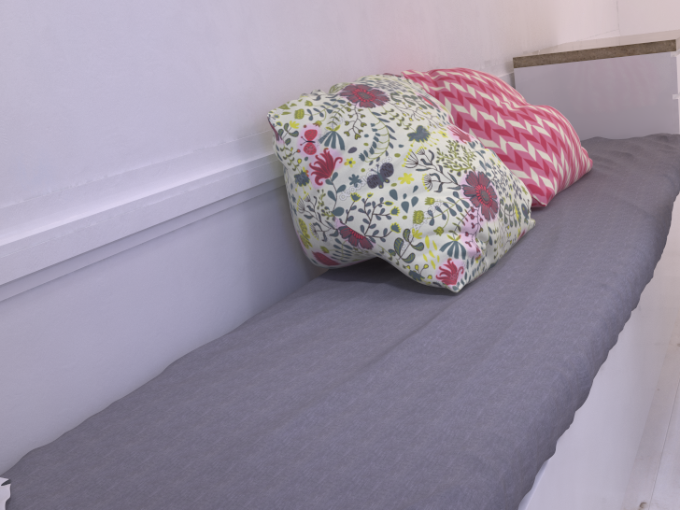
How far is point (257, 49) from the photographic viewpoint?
185 cm

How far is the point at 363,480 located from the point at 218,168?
0.87m

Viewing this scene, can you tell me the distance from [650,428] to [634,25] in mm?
4709

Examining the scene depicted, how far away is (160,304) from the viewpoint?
5.15 feet

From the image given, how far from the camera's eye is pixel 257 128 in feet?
6.08

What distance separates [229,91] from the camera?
1763 mm

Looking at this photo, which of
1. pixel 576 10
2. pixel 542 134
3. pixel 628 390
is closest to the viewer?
pixel 628 390

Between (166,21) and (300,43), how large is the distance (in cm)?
49

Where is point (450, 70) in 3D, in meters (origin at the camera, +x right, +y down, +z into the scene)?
(0.32, -0.54, 2.40)

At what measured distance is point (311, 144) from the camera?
172 centimetres

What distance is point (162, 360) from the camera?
5.16ft

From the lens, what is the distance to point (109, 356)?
1455mm

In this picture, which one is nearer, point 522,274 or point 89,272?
point 89,272

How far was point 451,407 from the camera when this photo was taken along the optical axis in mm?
1158

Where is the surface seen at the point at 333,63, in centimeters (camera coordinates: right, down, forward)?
(-2, -50, 217)

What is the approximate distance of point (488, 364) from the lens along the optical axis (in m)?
1.28

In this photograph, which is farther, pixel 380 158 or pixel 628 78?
pixel 628 78

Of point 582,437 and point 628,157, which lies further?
point 628,157

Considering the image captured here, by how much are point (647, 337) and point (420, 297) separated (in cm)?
73

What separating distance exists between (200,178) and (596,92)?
87.1 inches

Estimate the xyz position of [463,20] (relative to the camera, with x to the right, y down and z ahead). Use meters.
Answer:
(0.46, -0.87, 3.05)

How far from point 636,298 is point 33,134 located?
117 cm

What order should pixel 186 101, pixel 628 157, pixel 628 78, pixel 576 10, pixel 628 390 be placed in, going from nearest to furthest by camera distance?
pixel 186 101 < pixel 628 390 < pixel 628 157 < pixel 628 78 < pixel 576 10
